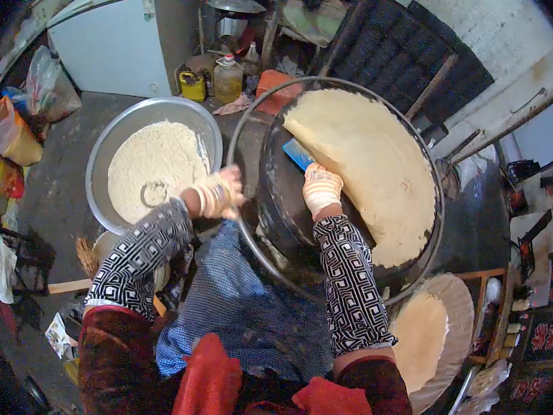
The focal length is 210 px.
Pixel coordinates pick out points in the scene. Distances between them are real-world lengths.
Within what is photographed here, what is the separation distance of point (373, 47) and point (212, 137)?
0.996 meters

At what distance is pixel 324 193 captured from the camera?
425mm

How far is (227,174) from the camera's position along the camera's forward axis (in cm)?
48.6

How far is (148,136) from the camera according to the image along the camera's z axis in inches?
28.60

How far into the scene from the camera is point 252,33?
930mm

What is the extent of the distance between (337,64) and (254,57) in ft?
1.568

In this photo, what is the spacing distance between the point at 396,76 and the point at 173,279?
4.884ft

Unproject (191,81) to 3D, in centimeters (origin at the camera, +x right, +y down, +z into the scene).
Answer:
(-48.5, -71.4, 97.9)

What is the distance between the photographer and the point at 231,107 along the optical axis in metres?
1.125

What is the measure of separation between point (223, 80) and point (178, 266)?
1000mm

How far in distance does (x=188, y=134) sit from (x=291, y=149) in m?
0.527

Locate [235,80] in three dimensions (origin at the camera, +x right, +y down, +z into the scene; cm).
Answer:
(-24.3, -73.8, 106.0)

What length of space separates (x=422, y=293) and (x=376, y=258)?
486mm

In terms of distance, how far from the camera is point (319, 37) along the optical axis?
887 millimetres

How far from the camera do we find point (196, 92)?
104.2 centimetres

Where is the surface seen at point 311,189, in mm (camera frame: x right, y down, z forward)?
(71, -37, 426)

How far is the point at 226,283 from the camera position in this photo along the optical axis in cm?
47.1

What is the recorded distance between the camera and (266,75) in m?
1.096
